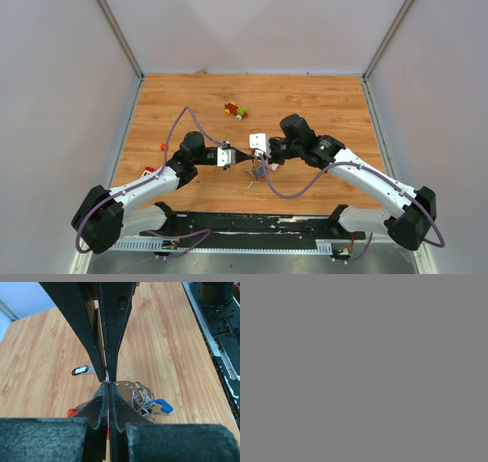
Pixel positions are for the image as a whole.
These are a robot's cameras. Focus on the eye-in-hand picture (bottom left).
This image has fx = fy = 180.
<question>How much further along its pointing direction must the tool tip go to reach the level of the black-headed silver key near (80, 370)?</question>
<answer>19 cm</answer>
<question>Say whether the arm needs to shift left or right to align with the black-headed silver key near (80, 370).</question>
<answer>Left</answer>
